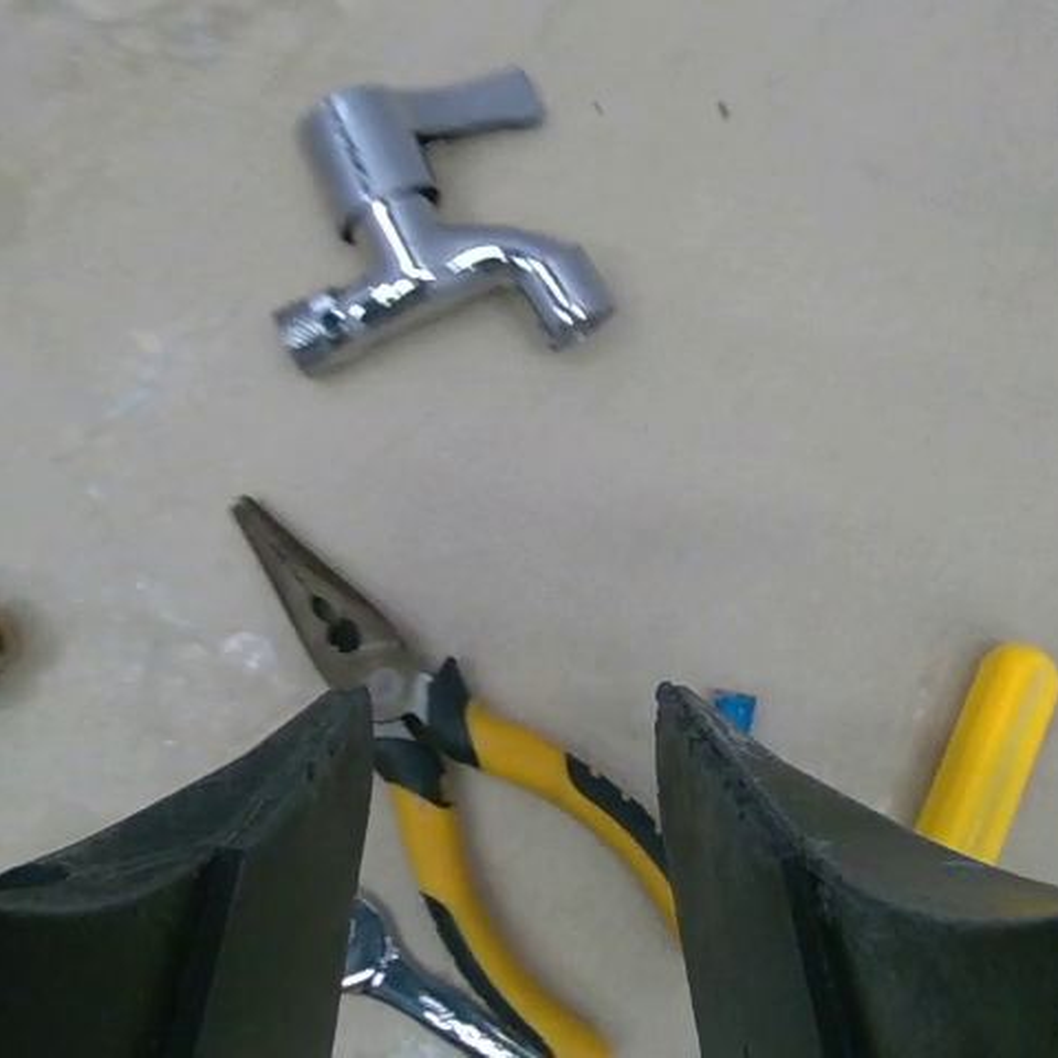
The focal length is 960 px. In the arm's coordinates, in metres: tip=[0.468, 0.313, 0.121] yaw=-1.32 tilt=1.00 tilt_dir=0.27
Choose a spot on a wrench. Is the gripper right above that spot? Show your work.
Wrench: pixel (386, 979)
Going straight down, the gripper lands at: (523, 716)
Gap right in the image ~ -0.034 m
Gap up in the image ~ -0.063 m
Image right, in the arm's axes = (cos(yaw), sin(yaw)) = (cos(-1.32), sin(-1.32)) = (0.248, -0.969)
Image up, in the arm's axes = (-sin(yaw), cos(yaw)) = (0.969, 0.248)
Move = gap right * image right + gap up * image up = -0.034 * (0.248, -0.969) + (-0.063) * (0.969, 0.248) = (-0.069, 0.017) m
New position = tip + move = (0.468, 0.313) + (-0.069, 0.017) = (0.399, 0.330) m
Distance to move = sqrt((-0.069)**2 + 0.017**2) = 0.071 m
Lined up (within 0.02 m)? 0.071 >= 0.02, so no
